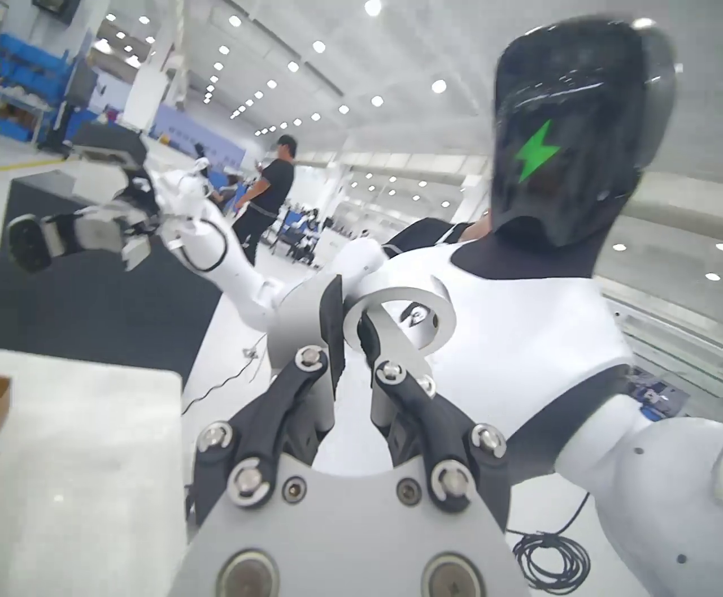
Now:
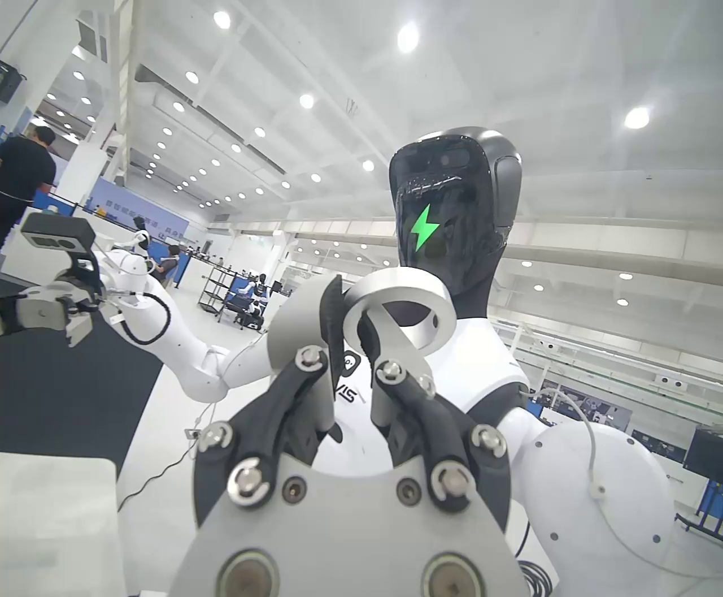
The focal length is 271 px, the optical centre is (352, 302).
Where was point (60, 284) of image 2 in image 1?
[117, 204]
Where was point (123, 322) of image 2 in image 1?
[181, 248]
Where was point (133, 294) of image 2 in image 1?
[191, 219]
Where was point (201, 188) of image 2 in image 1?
[258, 113]
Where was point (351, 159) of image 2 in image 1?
[419, 78]
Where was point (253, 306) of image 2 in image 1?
[305, 241]
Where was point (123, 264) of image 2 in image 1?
[180, 186]
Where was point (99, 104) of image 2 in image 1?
[157, 23]
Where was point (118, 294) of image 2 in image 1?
[176, 218]
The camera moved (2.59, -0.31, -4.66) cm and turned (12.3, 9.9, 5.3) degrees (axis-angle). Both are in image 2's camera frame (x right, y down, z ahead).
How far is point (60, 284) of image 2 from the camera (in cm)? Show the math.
Same point in image 1: (117, 204)
Lens distortion: too large to triangulate
Depth ≈ 32.8 cm
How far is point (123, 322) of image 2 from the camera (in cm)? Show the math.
Same point in image 1: (181, 248)
Lens distortion: too large to triangulate
Depth ≈ 39.1 cm
